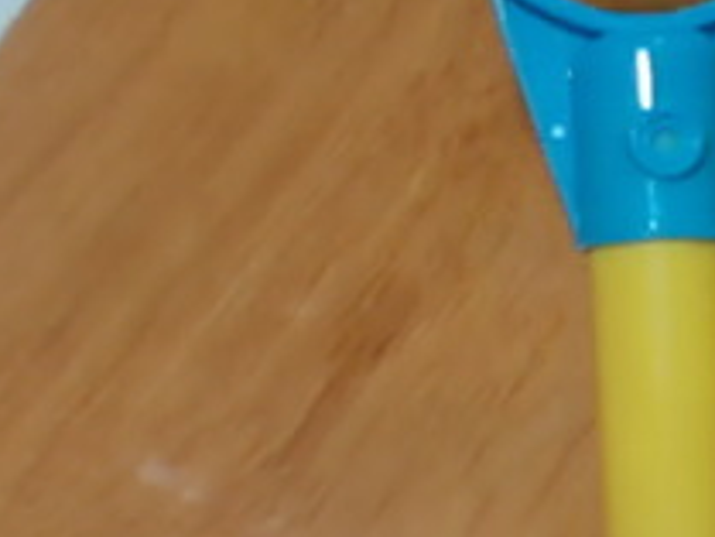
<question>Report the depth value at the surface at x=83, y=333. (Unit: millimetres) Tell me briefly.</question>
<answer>Approximately 316 mm.</answer>
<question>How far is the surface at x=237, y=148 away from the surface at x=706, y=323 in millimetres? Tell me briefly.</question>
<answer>Roughly 170 mm.</answer>
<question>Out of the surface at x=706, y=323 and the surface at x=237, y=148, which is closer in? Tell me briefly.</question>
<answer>It looks like the surface at x=706, y=323 is nearer.</answer>
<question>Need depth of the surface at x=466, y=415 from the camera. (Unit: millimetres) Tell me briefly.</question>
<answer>299 mm from the camera.</answer>
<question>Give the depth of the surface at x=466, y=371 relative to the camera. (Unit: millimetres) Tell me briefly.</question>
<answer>302 mm.</answer>
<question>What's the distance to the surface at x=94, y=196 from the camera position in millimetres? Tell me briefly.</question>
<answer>325 mm or so.</answer>
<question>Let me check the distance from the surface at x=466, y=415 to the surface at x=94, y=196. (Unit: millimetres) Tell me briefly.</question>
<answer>It's about 92 mm.</answer>
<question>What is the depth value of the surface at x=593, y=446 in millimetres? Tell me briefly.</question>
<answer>293 mm, roughly.</answer>
